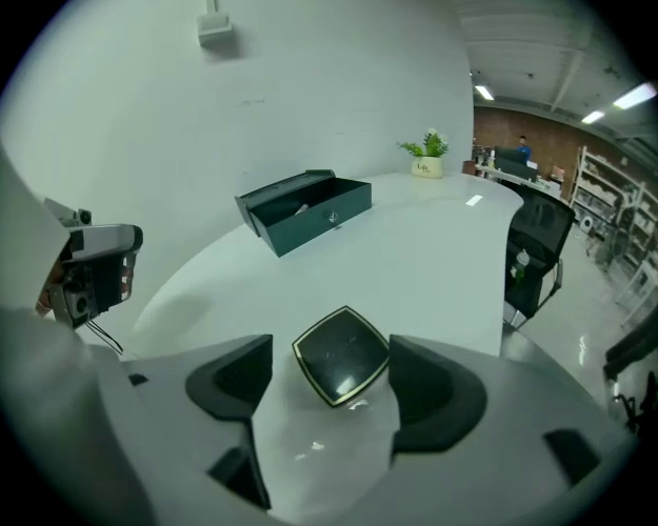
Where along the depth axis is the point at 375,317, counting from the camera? It's 15.3 cm away.
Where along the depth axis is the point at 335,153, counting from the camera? It's 48.9 cm away.
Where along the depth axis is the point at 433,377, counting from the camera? It's 4.8 cm away.
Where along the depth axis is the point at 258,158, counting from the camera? It's 38.3 cm away.
